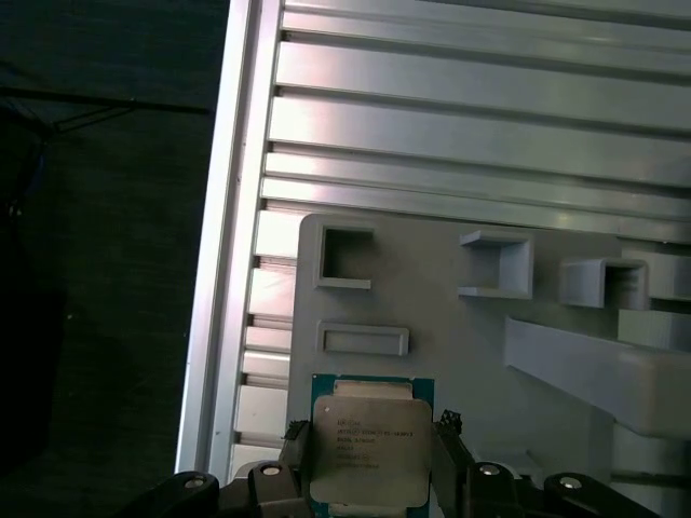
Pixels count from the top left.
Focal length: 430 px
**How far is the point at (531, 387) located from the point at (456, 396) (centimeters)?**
It comes to 5.1 cm.

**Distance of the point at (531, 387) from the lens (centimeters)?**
Roughly 28.4 cm from the viewpoint.

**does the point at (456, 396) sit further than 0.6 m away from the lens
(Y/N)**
N

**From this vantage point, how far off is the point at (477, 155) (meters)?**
0.294 m or so.

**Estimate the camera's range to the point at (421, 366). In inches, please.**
Roughly 11.1 in from the viewpoint.

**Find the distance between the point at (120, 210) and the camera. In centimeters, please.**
Estimated at 113.8 cm.

